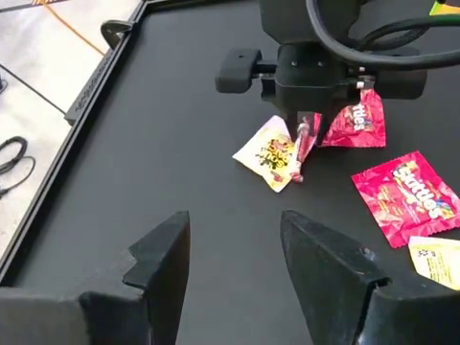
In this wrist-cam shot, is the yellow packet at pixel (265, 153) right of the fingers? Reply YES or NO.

YES

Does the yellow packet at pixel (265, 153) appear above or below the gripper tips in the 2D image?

above

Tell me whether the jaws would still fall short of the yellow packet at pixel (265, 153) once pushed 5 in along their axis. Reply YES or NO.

YES

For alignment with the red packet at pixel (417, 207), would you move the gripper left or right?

right

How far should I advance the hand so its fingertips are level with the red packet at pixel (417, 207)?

~6.7 in

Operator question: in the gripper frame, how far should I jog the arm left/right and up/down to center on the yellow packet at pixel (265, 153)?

2.3 in right, 1.9 in down

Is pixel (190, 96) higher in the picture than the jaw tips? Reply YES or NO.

YES

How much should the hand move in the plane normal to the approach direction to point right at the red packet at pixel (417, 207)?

7.5 in right, 2.9 in down

